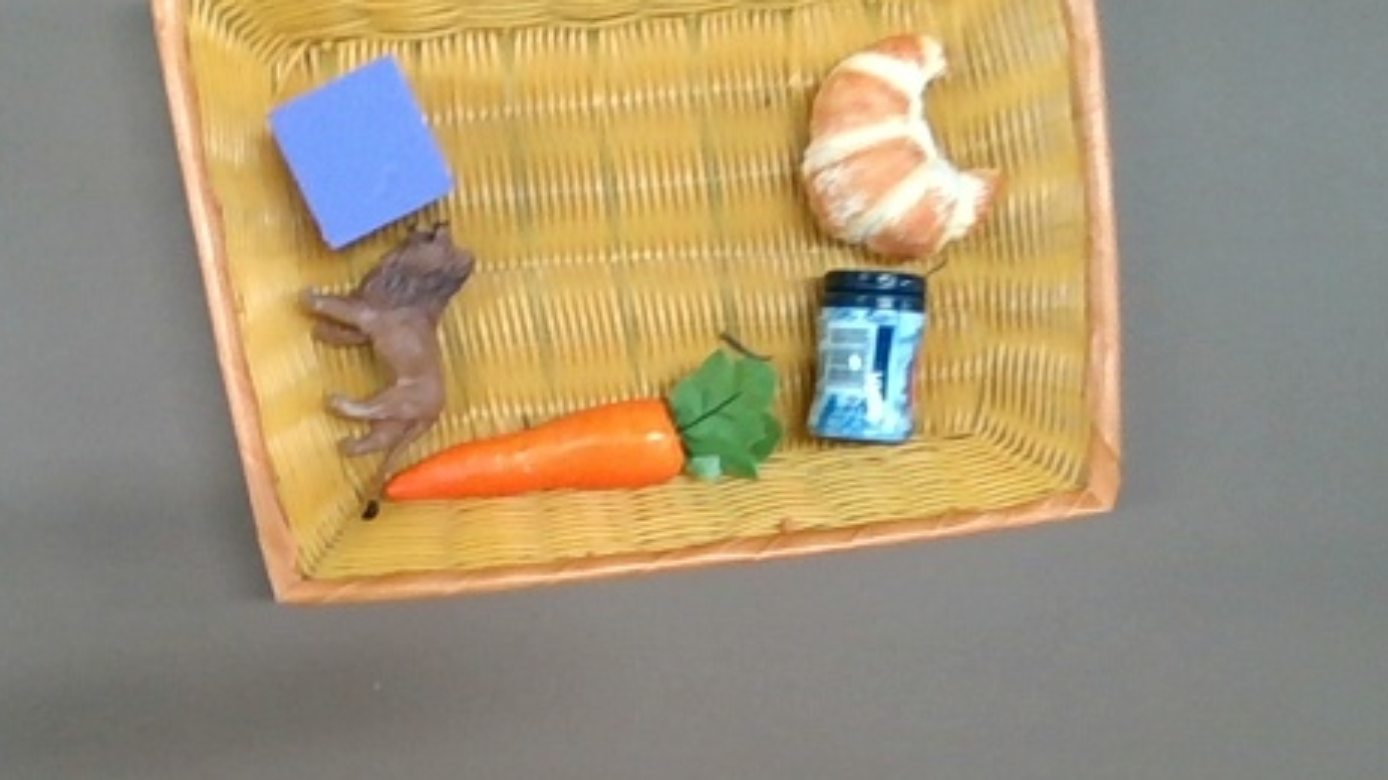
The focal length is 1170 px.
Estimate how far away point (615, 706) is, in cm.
59.8
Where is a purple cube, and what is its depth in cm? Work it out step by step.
Location: (353, 134)
Endpoints: (328, 82), (393, 218)
Size in pixels = √((393 − 328)² + (218 − 82)²) = 151 px
True size ≈ 6.0 cm
Depth = focal length × true size ÷ size in pixels = 1170 × 6.0 ÷ 151 = 46.5 cm
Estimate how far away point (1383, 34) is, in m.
0.554
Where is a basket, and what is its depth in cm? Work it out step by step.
Location: (615, 55)
Endpoints: (205, 279), (1108, 177)
Size in pixels = √((1108 − 205)² + (279 − 177)²) = 909 px
True size ≈ 39.4 cm
Depth = focal length × true size ÷ size in pixels = 1170 × 39.4 ÷ 909 = 50.7 cm
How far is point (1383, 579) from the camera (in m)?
0.602
